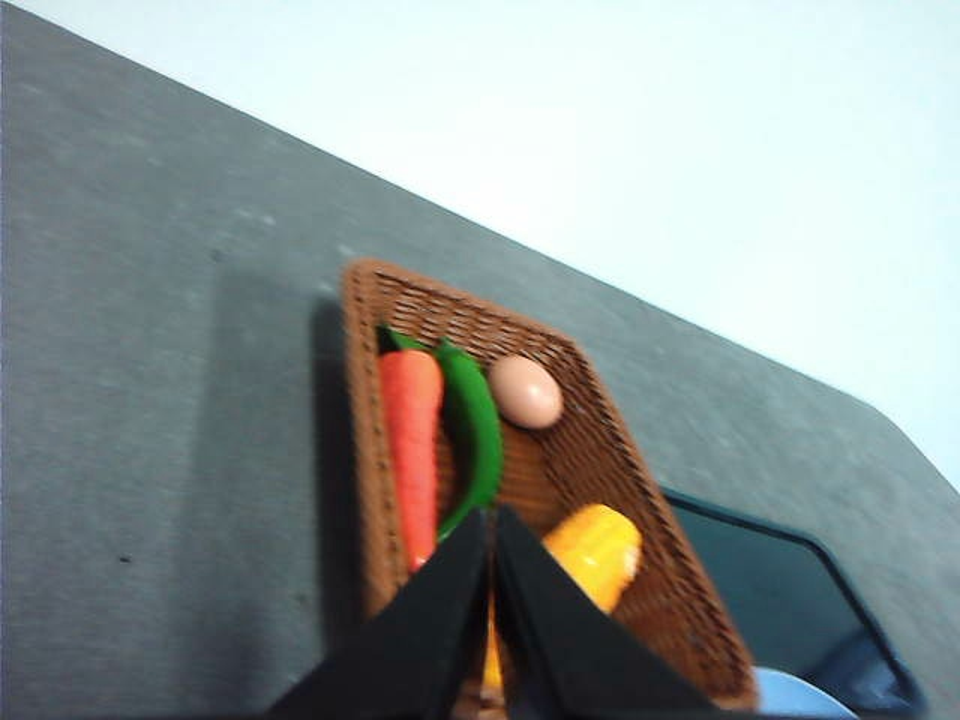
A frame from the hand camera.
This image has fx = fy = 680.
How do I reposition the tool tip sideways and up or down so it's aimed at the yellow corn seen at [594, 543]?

Roughly 5.1 cm to the right and 13.7 cm down.

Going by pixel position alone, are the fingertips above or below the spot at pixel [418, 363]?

The fingertips appear below the spot at pixel [418, 363] in the camera image.

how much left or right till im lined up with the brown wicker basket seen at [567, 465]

Around 5.0 cm to the right.

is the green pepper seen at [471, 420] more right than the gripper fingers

Nope

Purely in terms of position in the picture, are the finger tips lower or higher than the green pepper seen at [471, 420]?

The finger tips are lower in the picture.

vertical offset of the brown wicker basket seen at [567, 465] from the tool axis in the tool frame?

The up/down offset of the brown wicker basket seen at [567, 465] from the tool axis, in the gripper's own frame, is 15.4 cm down.

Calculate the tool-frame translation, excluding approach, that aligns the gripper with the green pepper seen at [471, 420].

The sideways and vertical offset from the gripper's axis to the green pepper seen at [471, 420] is 1.3 cm to the left and 10.7 cm down.

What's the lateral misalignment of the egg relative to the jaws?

2.4 cm to the right, more or less.

